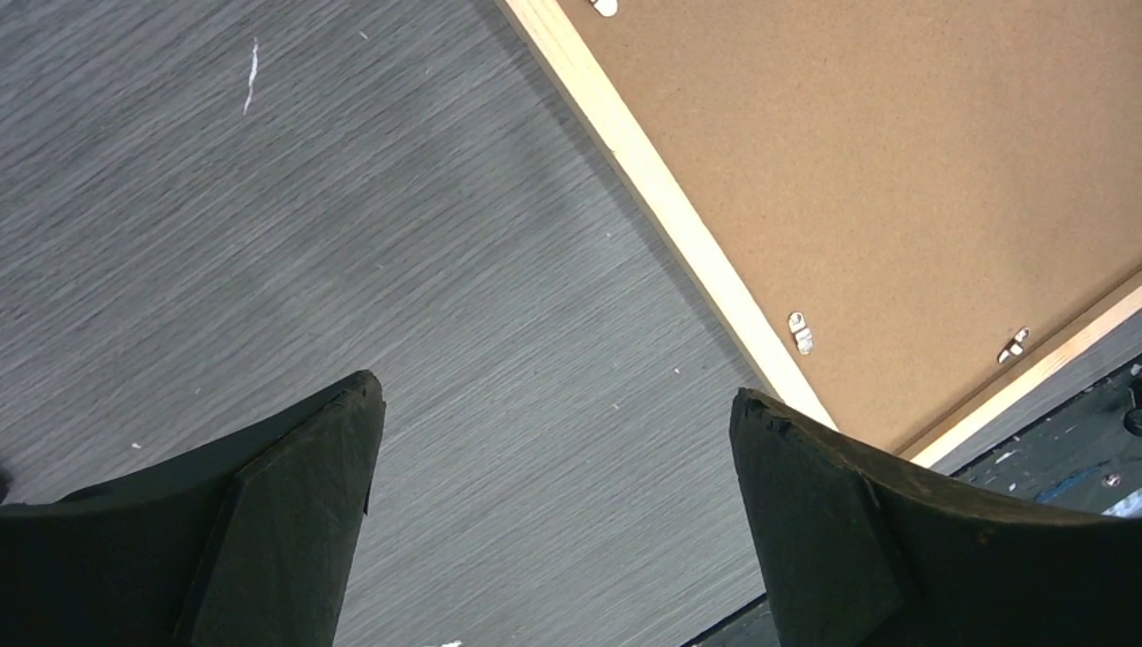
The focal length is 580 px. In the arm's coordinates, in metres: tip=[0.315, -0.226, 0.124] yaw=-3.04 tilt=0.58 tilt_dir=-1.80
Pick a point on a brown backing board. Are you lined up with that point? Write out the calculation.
Brown backing board: at (897, 140)
Spot straight below the gripper: (507, 284)
Offset right in the image ≈ 0.181 m
Offset up in the image ≈ 0.061 m
Image right, in the arm's axes = (cos(yaw), sin(yaw)) = (cos(-3.04), sin(-3.04)) = (-0.995, -0.101)
Image up, in the arm's axes = (-sin(yaw), cos(yaw)) = (0.101, -0.995)
Move = offset right * image right + offset up * image up = 0.181 * (-0.995, -0.101) + 0.061 * (0.101, -0.995) = (-0.174, -0.079) m
New position = tip + move = (0.315, -0.226) + (-0.174, -0.079) = (0.141, -0.305) m
Distance to move = sqrt((-0.174)^2 + (-0.079)^2) = 0.191 m
Lined up (within 0.02 m)? 0.191 >= 0.02, so no
